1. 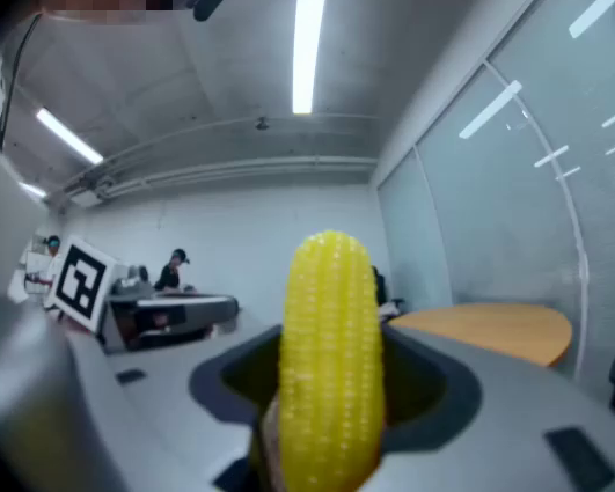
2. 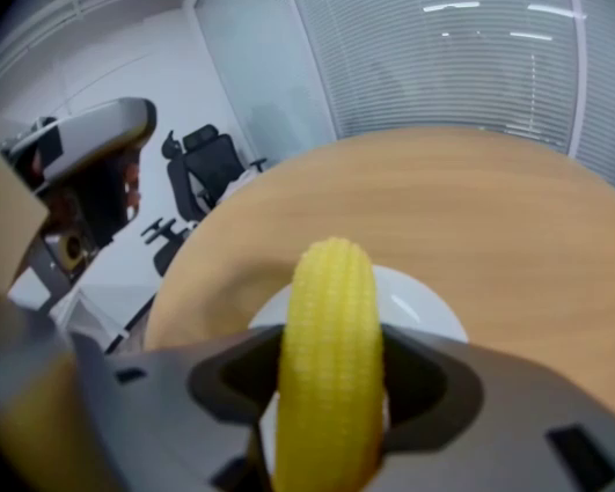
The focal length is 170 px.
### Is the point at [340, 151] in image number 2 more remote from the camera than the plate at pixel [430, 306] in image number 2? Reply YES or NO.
YES

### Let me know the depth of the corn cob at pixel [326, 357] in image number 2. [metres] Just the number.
0.07

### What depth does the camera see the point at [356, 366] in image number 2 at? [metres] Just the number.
0.07

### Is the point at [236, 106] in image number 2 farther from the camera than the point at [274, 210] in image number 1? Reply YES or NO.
NO

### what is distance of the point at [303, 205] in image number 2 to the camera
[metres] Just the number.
0.28

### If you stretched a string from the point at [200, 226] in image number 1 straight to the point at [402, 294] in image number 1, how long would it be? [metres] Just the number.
3.29

